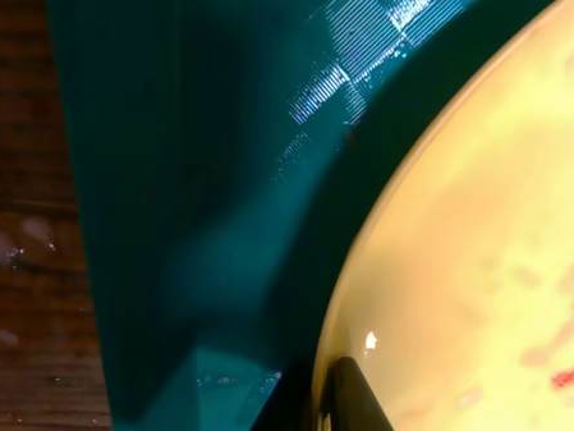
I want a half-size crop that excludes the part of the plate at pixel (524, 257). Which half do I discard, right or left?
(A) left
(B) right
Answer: B
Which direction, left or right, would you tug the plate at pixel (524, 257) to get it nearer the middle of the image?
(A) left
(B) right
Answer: A
